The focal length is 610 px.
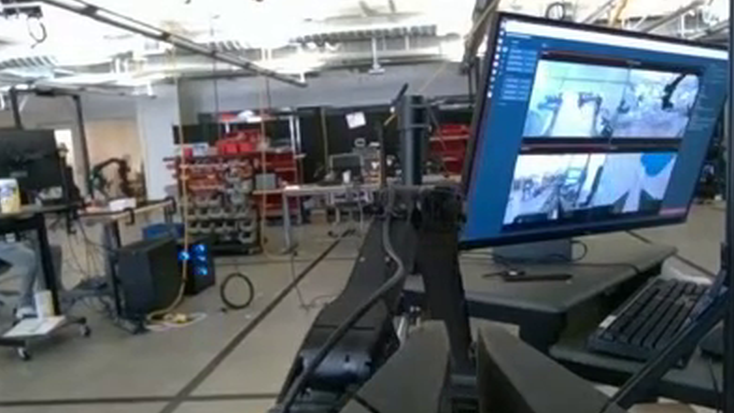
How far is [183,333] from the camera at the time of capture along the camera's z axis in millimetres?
3303

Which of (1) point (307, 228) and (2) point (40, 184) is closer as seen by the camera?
(2) point (40, 184)

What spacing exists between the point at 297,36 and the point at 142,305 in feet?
7.56

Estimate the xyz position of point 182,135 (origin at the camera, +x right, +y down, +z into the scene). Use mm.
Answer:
(-1443, -549, 4893)

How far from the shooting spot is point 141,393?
268.0 centimetres

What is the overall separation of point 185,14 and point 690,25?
12.053 feet

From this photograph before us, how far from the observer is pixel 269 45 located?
4.79 metres

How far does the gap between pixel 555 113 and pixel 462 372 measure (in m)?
0.42

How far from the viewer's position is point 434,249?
27.08 inches

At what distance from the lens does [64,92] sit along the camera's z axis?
191.00 inches

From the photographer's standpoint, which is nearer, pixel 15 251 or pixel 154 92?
pixel 15 251

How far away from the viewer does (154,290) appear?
367.6 centimetres

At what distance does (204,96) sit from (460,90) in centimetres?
203.6

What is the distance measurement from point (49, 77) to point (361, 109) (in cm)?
243.1

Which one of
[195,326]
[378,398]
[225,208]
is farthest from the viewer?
[225,208]

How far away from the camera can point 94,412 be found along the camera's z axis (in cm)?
255.7

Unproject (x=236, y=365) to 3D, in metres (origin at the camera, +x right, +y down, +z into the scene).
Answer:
(-0.620, 0.760, 2.890)

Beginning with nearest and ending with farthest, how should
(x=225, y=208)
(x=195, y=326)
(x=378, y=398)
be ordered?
(x=378, y=398) < (x=195, y=326) < (x=225, y=208)

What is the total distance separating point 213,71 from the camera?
4.92m

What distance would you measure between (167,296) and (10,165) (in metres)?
1.16

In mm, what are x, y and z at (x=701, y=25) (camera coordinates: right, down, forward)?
(2379, -1289, 4211)

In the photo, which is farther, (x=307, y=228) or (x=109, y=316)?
(x=307, y=228)

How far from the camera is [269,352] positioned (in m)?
3.01
